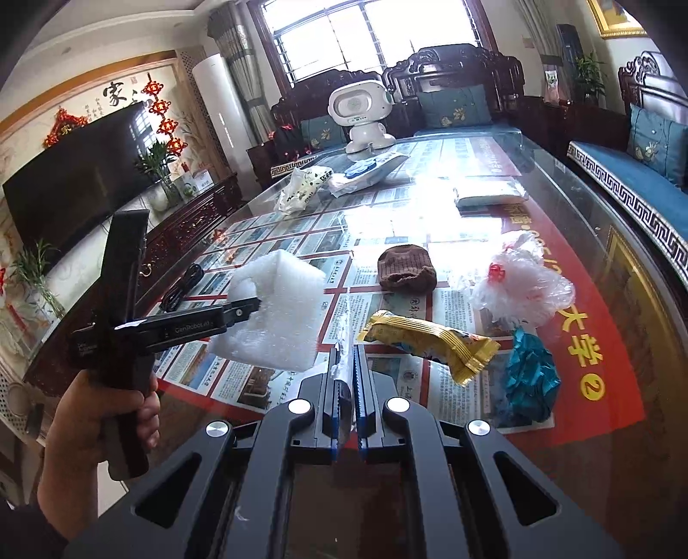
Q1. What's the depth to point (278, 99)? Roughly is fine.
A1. ~2036 mm

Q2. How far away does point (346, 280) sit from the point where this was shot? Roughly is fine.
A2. ~323 mm

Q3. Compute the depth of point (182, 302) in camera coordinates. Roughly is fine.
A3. ~416 mm

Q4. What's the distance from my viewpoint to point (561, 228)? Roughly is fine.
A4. ~271 mm

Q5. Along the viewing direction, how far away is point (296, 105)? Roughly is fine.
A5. ~1957 mm

